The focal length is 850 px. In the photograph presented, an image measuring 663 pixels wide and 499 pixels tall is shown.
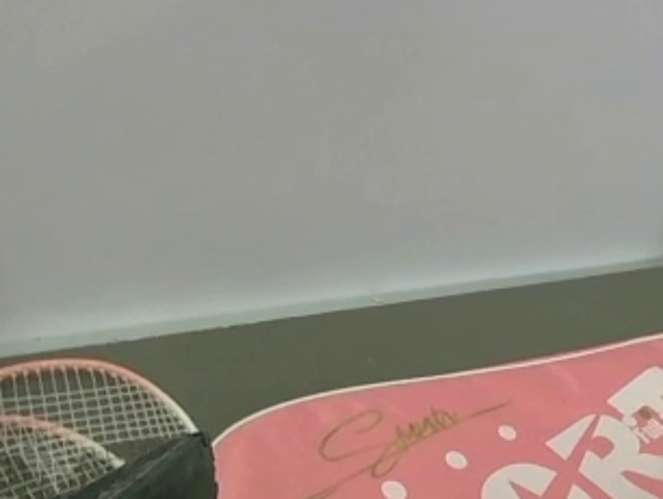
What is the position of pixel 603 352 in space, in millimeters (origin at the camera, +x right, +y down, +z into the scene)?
(261, 98, 785)

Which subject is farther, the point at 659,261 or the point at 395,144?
the point at 659,261

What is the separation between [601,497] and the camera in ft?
2.06

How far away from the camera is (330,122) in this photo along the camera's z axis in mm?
736

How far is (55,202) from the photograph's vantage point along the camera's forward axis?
687 mm

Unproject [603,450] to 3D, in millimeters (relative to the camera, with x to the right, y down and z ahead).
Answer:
(227, 167, 675)

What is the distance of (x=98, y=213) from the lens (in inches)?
27.74

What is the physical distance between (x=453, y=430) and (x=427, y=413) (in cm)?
2.5

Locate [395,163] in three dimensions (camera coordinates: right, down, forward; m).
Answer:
(0.060, -0.076, 0.785)

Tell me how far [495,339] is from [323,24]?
1.067 ft

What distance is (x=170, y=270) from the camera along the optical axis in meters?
0.76

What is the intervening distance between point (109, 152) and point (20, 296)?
0.14m

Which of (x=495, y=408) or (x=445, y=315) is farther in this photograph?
(x=445, y=315)

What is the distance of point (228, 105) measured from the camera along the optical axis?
0.69m

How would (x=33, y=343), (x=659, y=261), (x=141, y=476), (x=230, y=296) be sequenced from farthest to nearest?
(x=659, y=261), (x=230, y=296), (x=33, y=343), (x=141, y=476)

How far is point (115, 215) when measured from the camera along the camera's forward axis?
711mm

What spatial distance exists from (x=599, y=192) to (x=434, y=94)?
257 mm

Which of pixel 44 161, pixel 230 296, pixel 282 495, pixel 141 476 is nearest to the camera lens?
pixel 141 476

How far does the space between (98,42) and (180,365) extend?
0.25m

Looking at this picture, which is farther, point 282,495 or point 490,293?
point 490,293

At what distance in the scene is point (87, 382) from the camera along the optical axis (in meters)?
0.67

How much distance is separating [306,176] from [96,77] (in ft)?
0.63

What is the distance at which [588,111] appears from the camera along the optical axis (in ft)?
2.74
